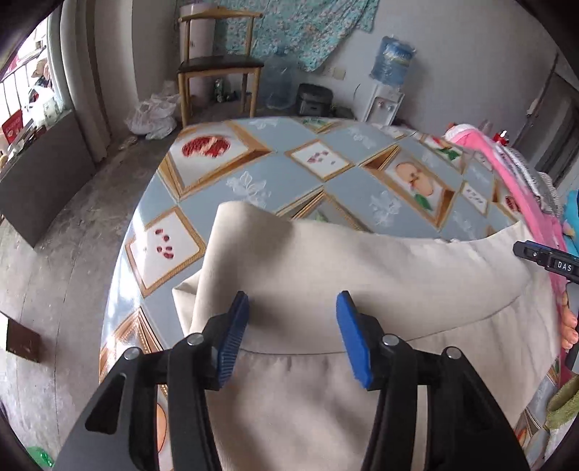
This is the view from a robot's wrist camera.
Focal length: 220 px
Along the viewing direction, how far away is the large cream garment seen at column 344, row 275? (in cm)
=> 13.7 centimeters
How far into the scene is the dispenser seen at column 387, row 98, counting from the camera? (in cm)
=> 123.2 centimeters
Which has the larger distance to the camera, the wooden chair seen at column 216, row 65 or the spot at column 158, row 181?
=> The wooden chair seen at column 216, row 65
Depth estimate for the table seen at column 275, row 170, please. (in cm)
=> 23.7 centimeters
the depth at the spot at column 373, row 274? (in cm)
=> 13.9 centimeters
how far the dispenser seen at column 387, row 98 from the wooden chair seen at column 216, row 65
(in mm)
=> 1172 millimeters
